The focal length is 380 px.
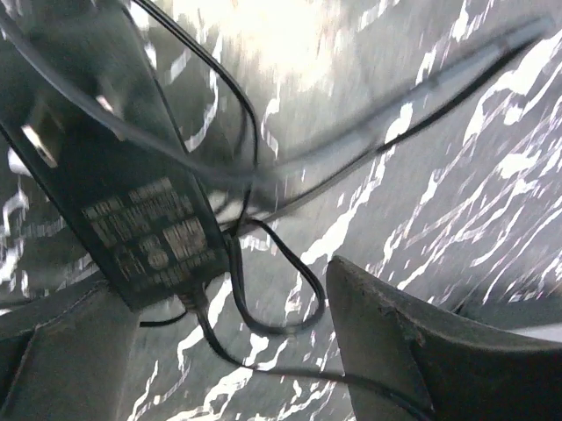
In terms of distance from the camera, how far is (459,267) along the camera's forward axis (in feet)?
0.75

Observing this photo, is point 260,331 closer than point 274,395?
Yes

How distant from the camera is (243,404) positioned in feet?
0.76

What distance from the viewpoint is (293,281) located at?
18.6 centimetres

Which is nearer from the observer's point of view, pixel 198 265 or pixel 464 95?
pixel 198 265

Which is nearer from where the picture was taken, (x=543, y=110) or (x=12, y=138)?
(x=12, y=138)

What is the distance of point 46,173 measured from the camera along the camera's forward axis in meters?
0.08

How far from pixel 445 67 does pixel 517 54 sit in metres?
0.03

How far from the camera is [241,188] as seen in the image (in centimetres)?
14.7

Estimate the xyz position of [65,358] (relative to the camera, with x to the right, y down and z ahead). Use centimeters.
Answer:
(-4.7, 3.2, 7.8)

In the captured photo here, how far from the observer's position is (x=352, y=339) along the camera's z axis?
0.392 ft

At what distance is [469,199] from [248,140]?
0.12 meters

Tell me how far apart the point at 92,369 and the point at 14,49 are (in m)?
0.08

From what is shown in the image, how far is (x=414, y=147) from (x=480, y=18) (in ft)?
0.17

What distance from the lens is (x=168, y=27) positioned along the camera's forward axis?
0.11m

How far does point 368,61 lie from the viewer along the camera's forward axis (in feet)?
0.46

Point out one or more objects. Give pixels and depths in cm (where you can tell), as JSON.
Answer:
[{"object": "thin black cord", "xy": [308, 273]}, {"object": "black power adapter", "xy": [112, 202], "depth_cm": 9.0}]

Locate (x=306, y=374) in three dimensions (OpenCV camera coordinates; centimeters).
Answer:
(1.5, 10.2, 23.6)
